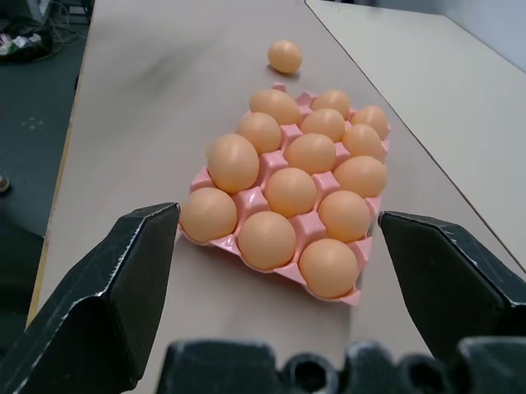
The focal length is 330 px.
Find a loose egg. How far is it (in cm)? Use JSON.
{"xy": [285, 56], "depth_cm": 42.1}
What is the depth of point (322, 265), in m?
0.205
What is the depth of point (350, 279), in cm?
20.8
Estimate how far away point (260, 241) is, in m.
0.208
